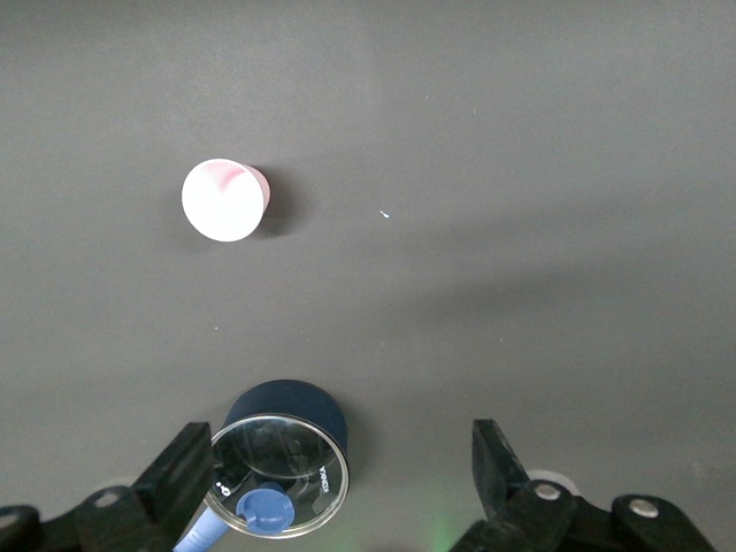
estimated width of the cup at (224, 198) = 3.0 inches
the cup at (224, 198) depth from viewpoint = 16.7 inches
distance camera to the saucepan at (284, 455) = 20.7 inches
